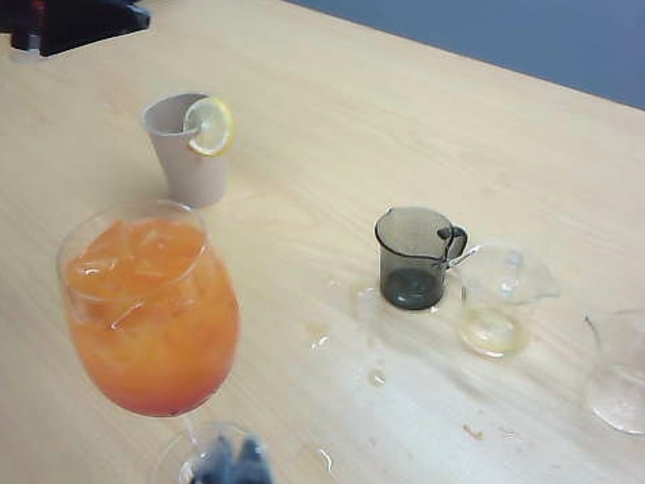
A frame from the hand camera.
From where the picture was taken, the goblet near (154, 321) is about 0.250m away.
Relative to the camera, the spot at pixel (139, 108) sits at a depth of 0.759m.
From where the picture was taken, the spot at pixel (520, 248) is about 0.541m away.
